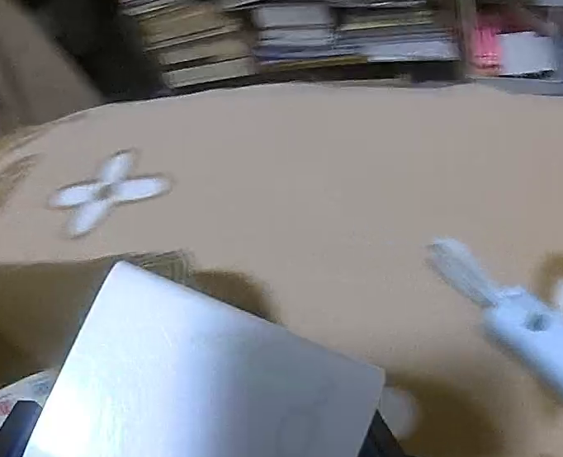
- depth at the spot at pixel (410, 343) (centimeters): 26
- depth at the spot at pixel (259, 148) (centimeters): 39
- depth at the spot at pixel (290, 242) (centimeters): 32
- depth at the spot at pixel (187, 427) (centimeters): 8
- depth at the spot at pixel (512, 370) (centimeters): 24
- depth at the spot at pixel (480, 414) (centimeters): 22
